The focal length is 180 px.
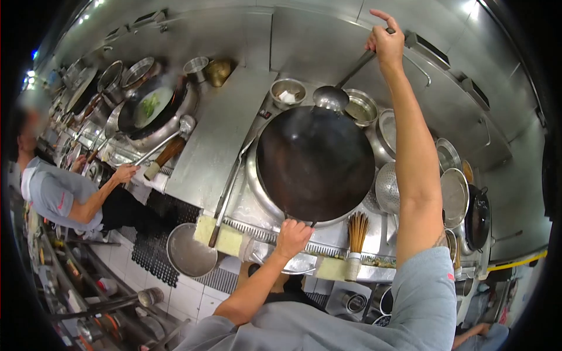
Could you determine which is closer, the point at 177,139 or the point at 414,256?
the point at 414,256

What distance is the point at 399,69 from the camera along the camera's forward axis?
243mm

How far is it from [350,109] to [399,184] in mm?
678

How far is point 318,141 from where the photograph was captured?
73.6 cm

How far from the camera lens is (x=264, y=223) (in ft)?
2.484

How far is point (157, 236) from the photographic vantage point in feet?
4.761

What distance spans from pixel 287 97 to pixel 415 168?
33.98 inches

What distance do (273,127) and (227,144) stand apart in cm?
27.7

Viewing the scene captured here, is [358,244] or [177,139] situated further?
[177,139]

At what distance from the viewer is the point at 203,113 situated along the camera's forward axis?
3.008 feet

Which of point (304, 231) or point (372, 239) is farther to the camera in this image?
point (372, 239)

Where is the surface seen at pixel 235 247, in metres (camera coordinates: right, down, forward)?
(-0.194, 0.286, 0.659)

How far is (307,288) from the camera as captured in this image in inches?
53.40

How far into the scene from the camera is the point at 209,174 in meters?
0.756

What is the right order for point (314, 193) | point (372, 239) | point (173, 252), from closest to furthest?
point (314, 193)
point (372, 239)
point (173, 252)

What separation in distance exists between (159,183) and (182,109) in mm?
426

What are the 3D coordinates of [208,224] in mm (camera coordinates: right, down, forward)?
(-309, 200, 677)

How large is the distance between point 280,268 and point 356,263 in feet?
1.157

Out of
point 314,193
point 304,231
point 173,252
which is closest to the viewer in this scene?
point 304,231

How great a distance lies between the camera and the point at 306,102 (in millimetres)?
1011

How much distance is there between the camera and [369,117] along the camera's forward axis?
0.891 meters

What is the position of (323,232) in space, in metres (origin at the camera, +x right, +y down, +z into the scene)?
(0.183, 0.256, 0.772)

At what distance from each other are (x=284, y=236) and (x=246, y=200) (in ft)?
1.075
